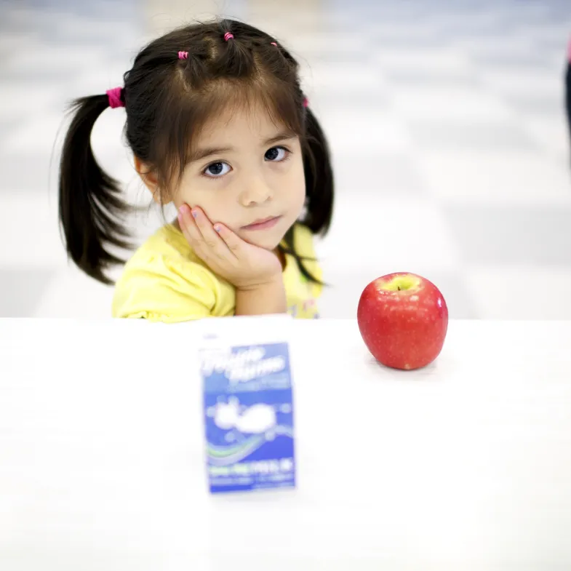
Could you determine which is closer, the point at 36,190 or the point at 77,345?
the point at 77,345

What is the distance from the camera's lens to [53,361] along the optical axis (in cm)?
90

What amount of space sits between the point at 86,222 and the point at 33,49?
418cm

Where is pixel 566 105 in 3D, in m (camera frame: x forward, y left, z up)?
(2.45, -0.93, 0.59)

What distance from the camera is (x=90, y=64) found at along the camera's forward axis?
178 inches

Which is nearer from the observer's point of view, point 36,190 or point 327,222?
point 327,222

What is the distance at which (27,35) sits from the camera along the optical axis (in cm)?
546

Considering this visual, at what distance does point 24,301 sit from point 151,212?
0.63 metres

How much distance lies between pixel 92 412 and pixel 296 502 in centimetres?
26

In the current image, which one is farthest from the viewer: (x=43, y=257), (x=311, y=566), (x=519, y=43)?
(x=519, y=43)

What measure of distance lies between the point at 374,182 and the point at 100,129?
1.41 meters

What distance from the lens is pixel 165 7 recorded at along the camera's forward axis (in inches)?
258

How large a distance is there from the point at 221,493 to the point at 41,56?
4.68 meters

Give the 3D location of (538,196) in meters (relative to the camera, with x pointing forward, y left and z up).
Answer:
(2.94, -1.01, 0.35)

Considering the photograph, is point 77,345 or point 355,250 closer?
point 77,345

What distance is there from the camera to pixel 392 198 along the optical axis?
9.58 feet

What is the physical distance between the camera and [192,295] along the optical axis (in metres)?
1.16

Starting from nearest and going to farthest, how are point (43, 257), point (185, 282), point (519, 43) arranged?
point (185, 282)
point (43, 257)
point (519, 43)

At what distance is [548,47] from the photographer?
17.0ft

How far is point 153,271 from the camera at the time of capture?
45.6 inches

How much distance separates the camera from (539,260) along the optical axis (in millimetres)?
2496

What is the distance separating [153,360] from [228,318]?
199 mm

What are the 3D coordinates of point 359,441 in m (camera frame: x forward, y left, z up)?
(0.76, -0.08, -0.16)
